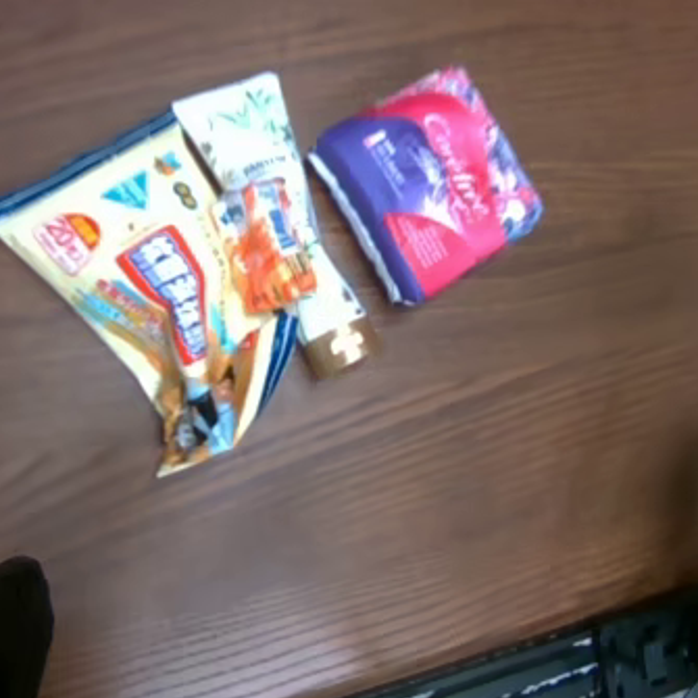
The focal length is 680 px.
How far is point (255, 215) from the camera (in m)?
0.41
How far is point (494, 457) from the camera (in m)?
0.52
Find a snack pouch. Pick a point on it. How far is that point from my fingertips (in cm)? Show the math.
Where the fingertips would meet: at (378, 595), depth: about 9.5 cm
Snack pouch: at (107, 228), depth: about 41.1 cm
Forward = object depth - fingertip depth = 41.1 - 9.5 = 31.6 cm
Right of the fingertips: about -16.8 cm
Down from the fingertips: about -11.1 cm
Total distance = sqrt(forward^2 + right^2 + down^2) = sqrt(31.6^2 + (-16.8)^2 + (-11.1)^2) = 37.5 cm
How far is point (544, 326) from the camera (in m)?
0.55
